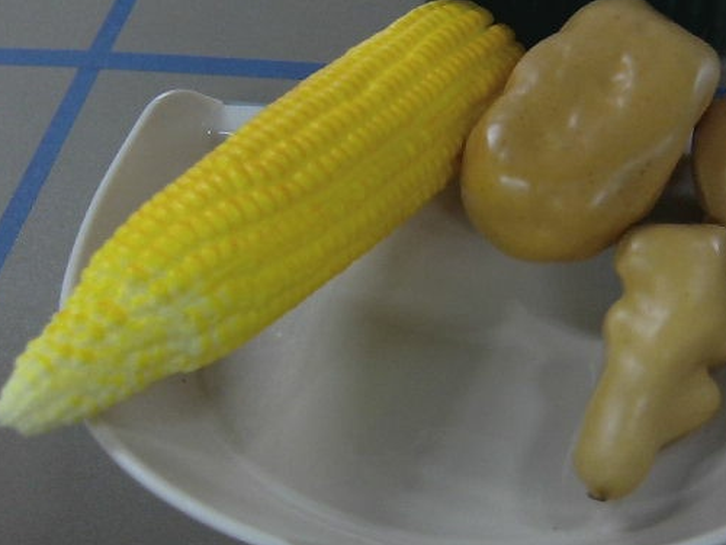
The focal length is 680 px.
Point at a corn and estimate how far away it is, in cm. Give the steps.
Location: (347, 154)
Opposite edges: (6, 425), (505, 29)
Size in the image = sqrt((505 - 6)^2 + (425 - 29)^2) = 637 px
Physical size: about 17.6 cm
Depth = focal length * physical size / size in the image = 680 * 17.6 / 637 = 18.8 cm
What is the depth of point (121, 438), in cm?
16.7
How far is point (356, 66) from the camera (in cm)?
19.8
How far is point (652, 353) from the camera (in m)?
0.17
